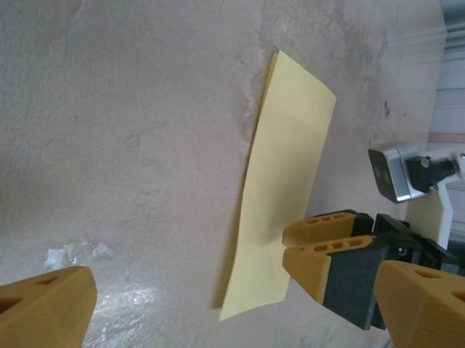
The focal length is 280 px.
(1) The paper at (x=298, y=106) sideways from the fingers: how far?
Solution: From here, 5.6 centimetres right.
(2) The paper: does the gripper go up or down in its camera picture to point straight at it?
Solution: It has to go up to point at the paper.
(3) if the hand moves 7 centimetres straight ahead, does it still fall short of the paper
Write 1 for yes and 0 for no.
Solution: 1
